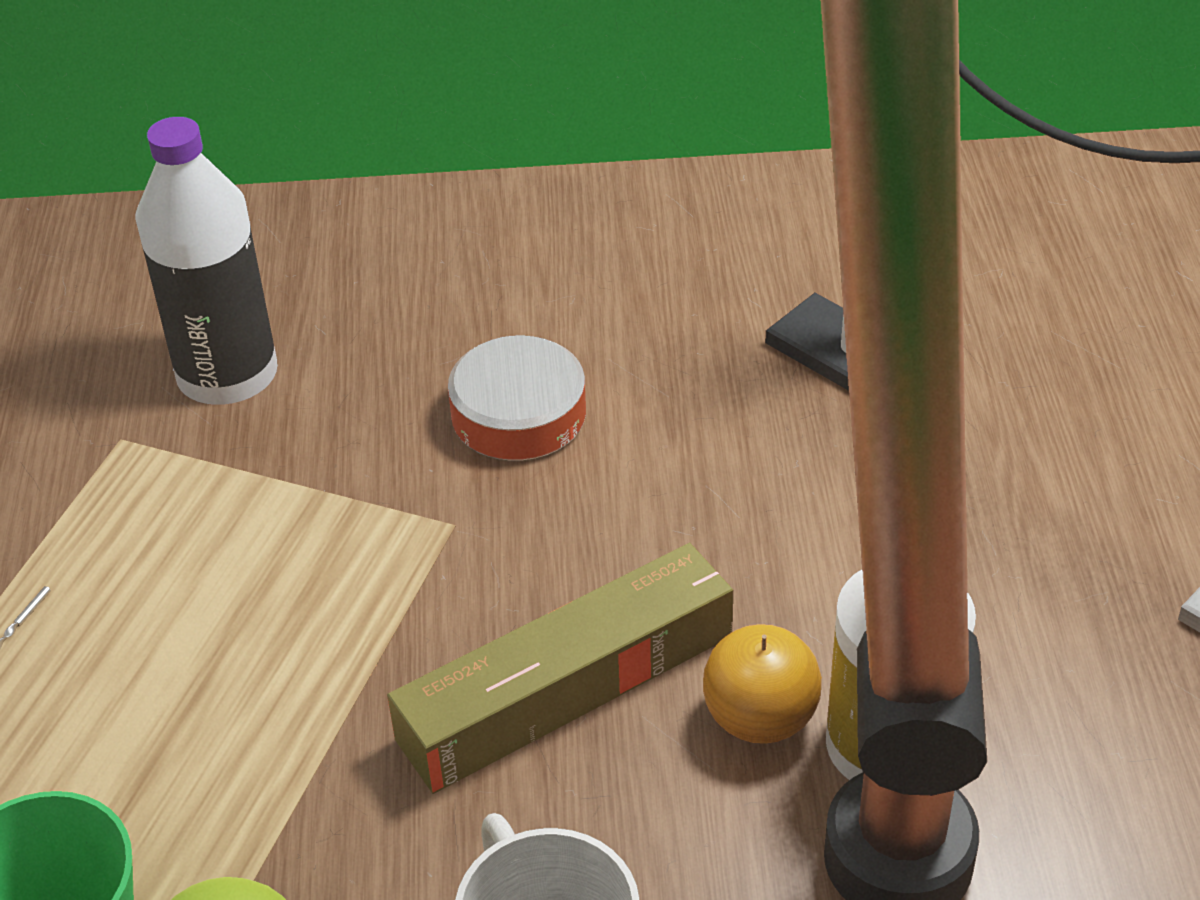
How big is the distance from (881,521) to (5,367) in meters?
0.709

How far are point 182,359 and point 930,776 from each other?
1.885 feet

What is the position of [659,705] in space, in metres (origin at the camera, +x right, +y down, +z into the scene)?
(0.033, 0.140, 1.062)

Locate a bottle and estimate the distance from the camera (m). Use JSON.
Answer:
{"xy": [204, 271], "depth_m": 1.167}

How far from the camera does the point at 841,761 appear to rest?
40.18 inches

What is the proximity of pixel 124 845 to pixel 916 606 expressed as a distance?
0.392m

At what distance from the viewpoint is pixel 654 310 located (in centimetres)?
129.6

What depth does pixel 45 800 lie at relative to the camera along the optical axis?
3.083 feet

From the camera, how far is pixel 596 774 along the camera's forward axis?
3.383 ft

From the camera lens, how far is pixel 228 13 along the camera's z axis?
2847 mm

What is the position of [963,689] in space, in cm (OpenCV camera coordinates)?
(16.3, 10.7, 86.8)

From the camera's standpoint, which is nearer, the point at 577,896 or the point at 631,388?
the point at 577,896

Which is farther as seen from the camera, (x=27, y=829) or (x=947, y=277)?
(x=27, y=829)

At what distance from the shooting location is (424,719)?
1008 mm

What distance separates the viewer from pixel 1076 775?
1022 millimetres

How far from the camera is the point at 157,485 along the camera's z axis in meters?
1.193

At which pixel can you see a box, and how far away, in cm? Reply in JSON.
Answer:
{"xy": [560, 666], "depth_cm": 103.1}

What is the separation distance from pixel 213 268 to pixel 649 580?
332 millimetres

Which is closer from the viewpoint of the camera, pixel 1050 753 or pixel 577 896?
pixel 577 896
